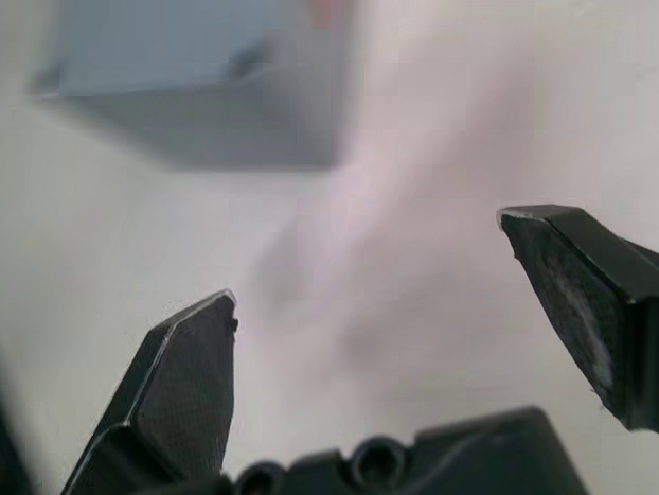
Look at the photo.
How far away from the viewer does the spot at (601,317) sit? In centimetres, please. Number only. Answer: 6.6
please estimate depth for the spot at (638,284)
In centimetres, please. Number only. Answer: 6.0
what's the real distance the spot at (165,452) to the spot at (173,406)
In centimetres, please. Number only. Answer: 0.7
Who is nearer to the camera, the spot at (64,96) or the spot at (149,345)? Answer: spot at (149,345)
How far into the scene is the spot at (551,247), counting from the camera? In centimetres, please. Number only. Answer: 7.8
